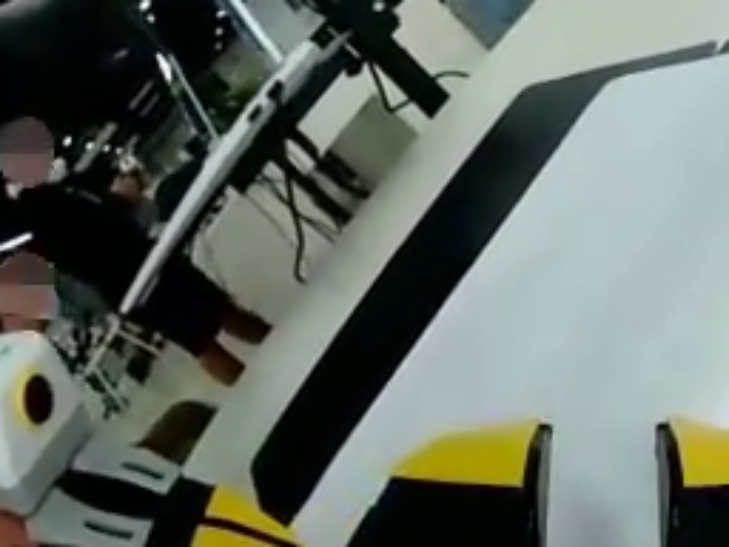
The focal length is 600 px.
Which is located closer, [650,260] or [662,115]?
[650,260]

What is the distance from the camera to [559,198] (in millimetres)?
257

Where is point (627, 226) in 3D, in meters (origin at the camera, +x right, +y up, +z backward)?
(0.093, 0.016, -0.199)

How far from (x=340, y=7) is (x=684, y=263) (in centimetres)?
49.6

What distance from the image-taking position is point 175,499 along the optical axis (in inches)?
10.53

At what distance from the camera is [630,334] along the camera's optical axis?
0.537ft

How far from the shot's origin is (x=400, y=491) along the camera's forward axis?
0.287 feet

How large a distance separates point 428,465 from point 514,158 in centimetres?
26.7

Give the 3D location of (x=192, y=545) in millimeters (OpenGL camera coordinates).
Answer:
(-87, -120, -246)

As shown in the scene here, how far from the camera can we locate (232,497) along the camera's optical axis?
0.269m

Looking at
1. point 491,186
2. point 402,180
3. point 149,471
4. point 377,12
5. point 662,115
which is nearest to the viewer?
point 662,115

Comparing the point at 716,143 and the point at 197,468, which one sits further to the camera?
the point at 197,468

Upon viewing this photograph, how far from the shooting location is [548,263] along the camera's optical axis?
23.1 cm

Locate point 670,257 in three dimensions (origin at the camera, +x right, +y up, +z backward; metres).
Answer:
(0.093, 0.003, -0.168)

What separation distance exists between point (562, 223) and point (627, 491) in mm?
136

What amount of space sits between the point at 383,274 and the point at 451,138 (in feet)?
0.463

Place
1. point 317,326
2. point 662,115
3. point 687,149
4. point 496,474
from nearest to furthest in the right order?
1. point 496,474
2. point 687,149
3. point 662,115
4. point 317,326

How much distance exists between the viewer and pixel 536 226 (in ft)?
0.848

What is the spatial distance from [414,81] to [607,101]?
1.170 feet

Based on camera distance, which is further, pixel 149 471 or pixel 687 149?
pixel 149 471

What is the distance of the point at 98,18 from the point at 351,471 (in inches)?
66.76

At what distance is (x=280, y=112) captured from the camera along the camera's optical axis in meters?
0.474

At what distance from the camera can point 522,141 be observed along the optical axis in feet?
1.116
